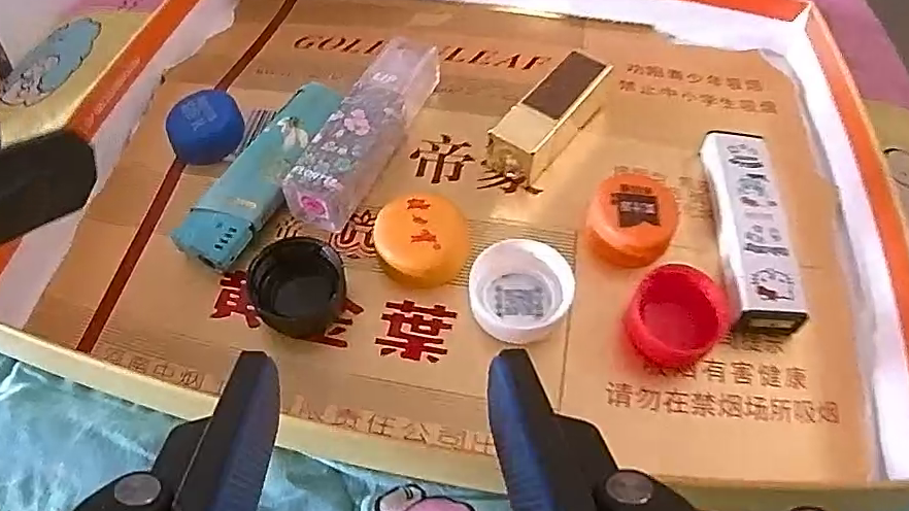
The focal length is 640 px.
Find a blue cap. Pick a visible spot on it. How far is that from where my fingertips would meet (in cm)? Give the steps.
Where the fingertips would meet: pixel (393, 379), depth ≈ 12.9 cm
Blue cap: pixel (202, 126), depth ≈ 22.7 cm
Ahead = object depth − fingertip depth = 22.7 − 12.9 = 9.8 cm
Right of the fingertips ≈ -7.0 cm
Down from the fingertips ≈ -6.5 cm
Straight-line distance = √(ahead² + right² + down²) = √(9.8² + (-7.0)² + (-6.5)²) = 13.7 cm
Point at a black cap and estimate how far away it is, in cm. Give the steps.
Pixel: (298, 285)
Edge pixels: (263, 322), (335, 250)
Size in the image = √((335 − 263)² + (322 − 250)²) = 102 px
Physical size ≈ 3.1 cm
Distance from the camera = focal length × physical size / size in the image = 640 × 3.1 / 102 = 19.5 cm
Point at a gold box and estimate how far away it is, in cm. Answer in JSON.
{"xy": [550, 118], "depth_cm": 20.8}
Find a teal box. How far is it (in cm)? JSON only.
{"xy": [257, 185], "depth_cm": 20.9}
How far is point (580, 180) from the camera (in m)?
0.213
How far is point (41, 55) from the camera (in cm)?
30.9
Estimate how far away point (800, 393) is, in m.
0.156
